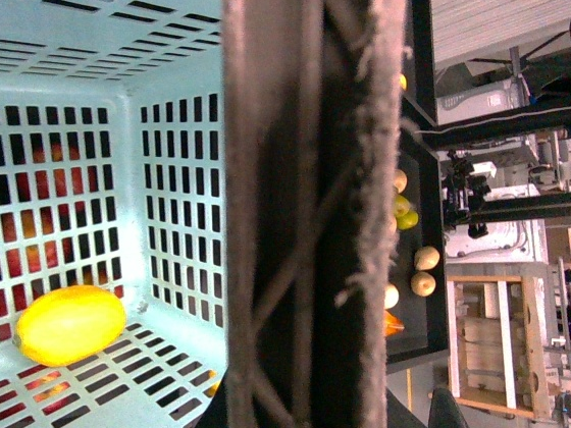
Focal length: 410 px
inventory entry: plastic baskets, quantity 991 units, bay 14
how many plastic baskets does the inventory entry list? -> it lists 991 units.
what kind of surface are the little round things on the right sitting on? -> they're sitting on a dark surface.
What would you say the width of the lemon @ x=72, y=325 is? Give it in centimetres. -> 5.5 cm
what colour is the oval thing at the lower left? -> it's yellow.
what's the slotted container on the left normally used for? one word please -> storage
